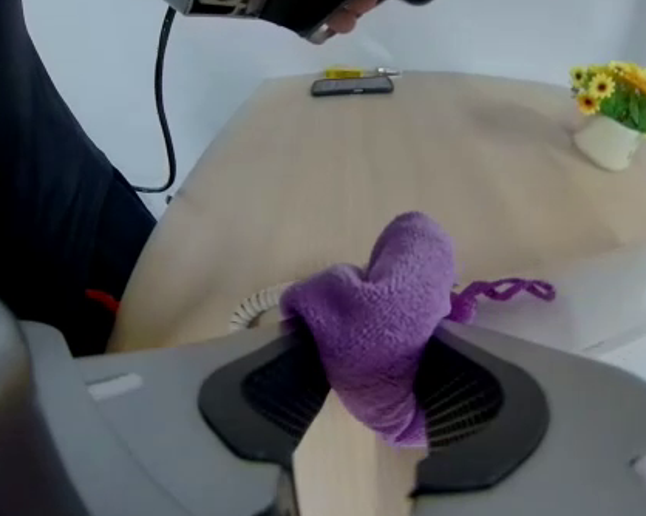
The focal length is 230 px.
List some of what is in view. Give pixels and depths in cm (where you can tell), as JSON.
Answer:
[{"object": "cloth", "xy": [379, 315], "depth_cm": 7.8}, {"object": "telephone", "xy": [622, 294]}]

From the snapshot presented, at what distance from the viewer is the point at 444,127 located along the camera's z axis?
0.953ft

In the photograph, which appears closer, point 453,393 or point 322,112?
point 453,393

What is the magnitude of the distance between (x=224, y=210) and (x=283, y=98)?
0.320m

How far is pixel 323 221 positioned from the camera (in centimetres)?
22.9

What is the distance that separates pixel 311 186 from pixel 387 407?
22.5cm

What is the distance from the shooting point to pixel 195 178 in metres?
0.305

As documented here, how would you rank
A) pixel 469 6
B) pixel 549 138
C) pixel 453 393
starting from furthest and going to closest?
1. pixel 469 6
2. pixel 549 138
3. pixel 453 393

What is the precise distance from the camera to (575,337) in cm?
12.1

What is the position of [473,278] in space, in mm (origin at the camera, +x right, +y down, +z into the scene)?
(122, 22, 169)

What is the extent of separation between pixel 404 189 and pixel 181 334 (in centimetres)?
25.1

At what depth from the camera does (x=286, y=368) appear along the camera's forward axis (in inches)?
3.15

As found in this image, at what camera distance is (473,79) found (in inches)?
15.60

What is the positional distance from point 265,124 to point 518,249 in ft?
1.354

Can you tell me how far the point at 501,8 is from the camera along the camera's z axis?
257 millimetres

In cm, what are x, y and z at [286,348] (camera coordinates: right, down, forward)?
(-1.3, 3.0, 8.0)

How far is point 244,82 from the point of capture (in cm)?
53.0

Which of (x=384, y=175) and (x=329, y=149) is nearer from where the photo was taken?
(x=384, y=175)
